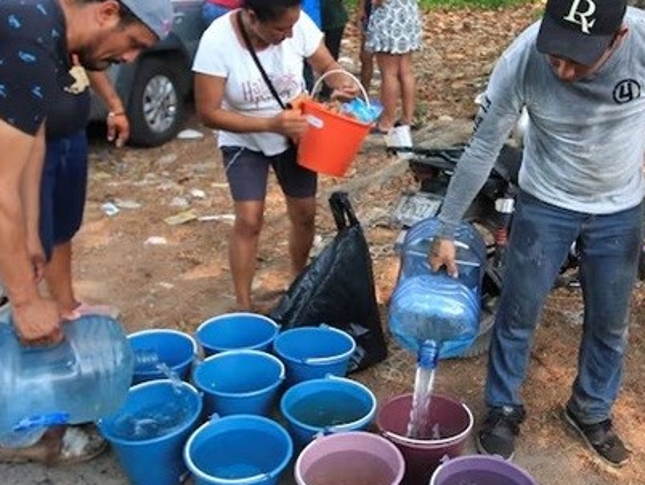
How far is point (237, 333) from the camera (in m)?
3.264
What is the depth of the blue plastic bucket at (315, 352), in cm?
321.7
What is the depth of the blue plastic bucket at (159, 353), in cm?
308.8
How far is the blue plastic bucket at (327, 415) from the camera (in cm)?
291.0
